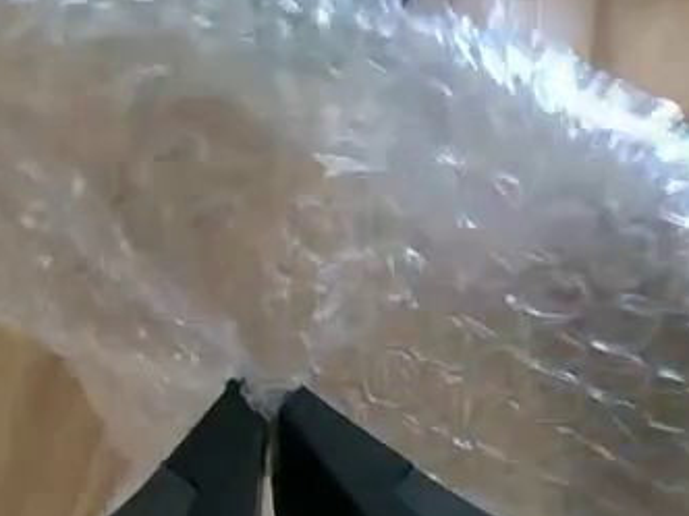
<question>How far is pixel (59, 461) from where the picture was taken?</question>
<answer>Approx. 0.196 meters.</answer>
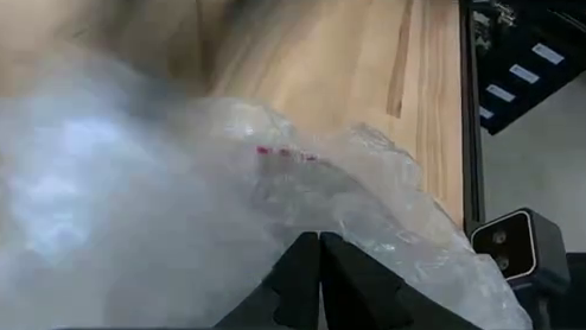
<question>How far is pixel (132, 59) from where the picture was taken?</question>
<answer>Approx. 0.245 meters.</answer>
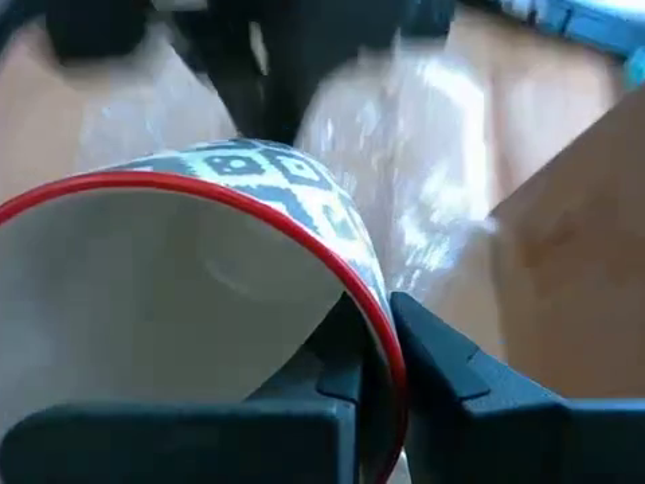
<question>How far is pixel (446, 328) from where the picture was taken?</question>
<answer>Approx. 0.082 meters.</answer>
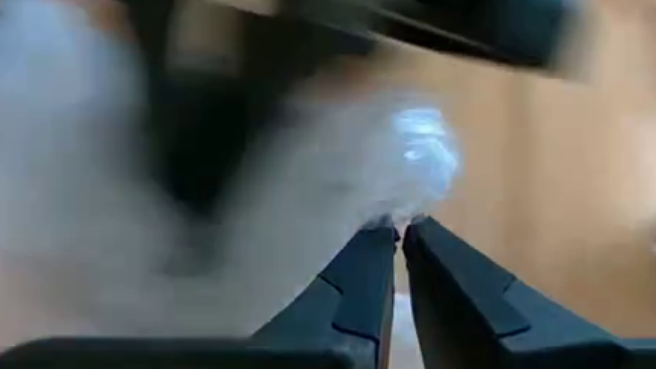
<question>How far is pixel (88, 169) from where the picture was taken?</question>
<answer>Approx. 0.193 meters.</answer>
